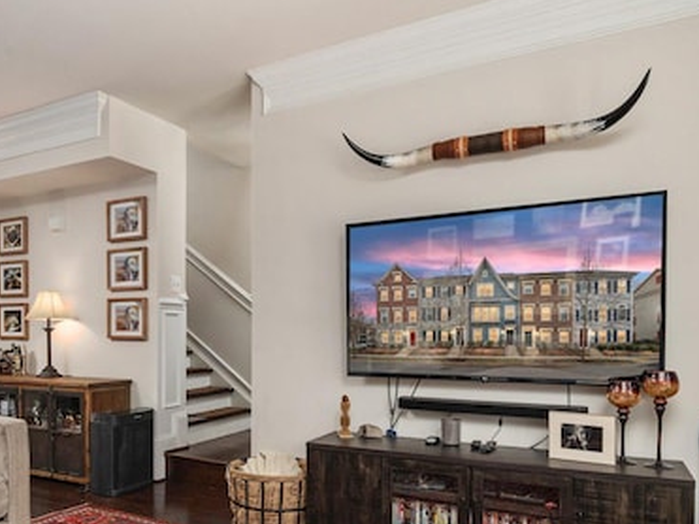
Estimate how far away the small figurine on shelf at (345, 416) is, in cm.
329.1
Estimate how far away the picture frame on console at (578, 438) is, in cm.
267.2
